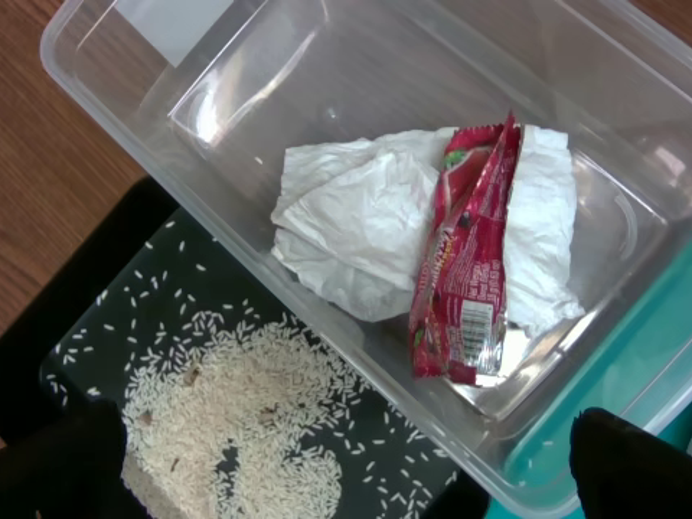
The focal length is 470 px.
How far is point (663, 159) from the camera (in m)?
0.251
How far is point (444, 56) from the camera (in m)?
0.300
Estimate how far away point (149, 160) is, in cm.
21.2
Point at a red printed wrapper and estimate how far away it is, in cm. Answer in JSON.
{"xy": [459, 297], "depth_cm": 24.0}
